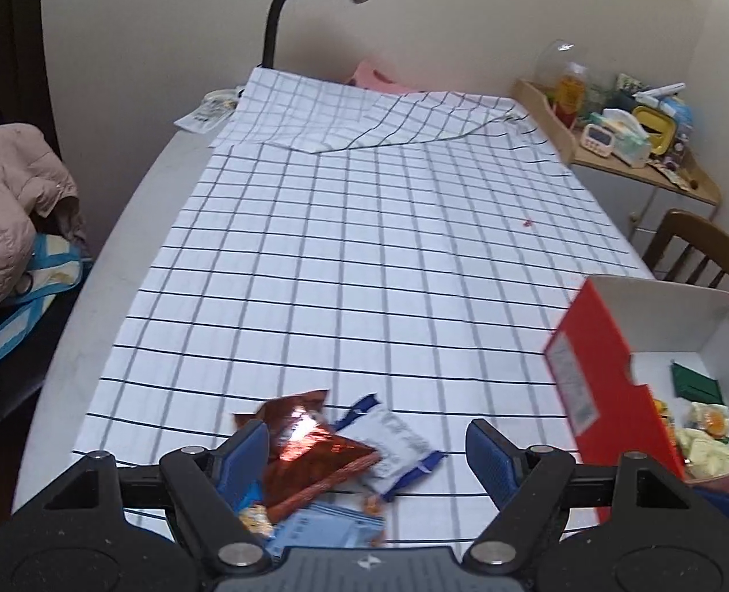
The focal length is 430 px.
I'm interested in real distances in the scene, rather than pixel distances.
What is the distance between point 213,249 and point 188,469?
42.6 centimetres

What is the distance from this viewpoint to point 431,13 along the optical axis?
2.885ft

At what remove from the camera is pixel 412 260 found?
1.677ft

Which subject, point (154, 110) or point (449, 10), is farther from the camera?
point (154, 110)

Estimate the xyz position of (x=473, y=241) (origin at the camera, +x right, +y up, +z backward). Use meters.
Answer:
(0.145, 0.075, -0.563)

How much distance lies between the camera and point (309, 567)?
53 millimetres

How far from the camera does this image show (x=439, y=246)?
540 mm

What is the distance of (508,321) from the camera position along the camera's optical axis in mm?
458

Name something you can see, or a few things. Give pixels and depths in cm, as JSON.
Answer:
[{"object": "open red box", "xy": [602, 390], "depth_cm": 32.2}, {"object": "red-brown foil packet", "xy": [309, 448], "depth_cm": 26.6}, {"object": "light blue packet", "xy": [327, 527], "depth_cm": 22.4}, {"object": "cluttered shelf", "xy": [630, 125], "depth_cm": 85.7}, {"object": "wooden chair", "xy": [718, 262], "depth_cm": 76.5}, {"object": "checked tablecloth", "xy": [372, 241], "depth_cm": 52.8}]

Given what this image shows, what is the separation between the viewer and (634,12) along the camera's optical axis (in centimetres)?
84.0

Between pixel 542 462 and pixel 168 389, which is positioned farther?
pixel 168 389

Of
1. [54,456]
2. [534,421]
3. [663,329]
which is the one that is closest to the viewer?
[54,456]

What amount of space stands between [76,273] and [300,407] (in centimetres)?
80.8

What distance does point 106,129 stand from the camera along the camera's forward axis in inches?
37.88

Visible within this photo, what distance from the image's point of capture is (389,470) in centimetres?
29.8

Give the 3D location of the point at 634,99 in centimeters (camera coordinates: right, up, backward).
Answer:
(73.8, 55.9, -93.0)

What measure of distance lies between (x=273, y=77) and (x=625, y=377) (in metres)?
0.82

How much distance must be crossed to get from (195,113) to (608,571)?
35.39 inches
